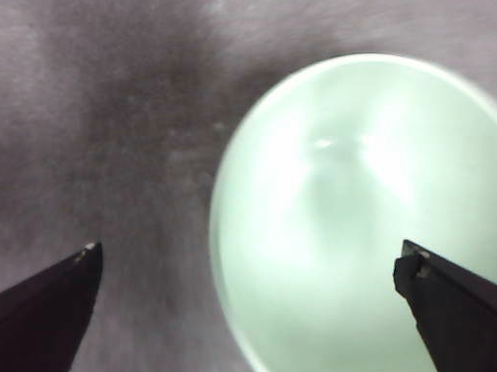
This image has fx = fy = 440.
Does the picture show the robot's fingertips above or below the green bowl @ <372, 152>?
In the picture, the robot's fingertips are below the green bowl @ <372, 152>.
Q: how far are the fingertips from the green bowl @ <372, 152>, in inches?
My estimate: 4.1 inches.
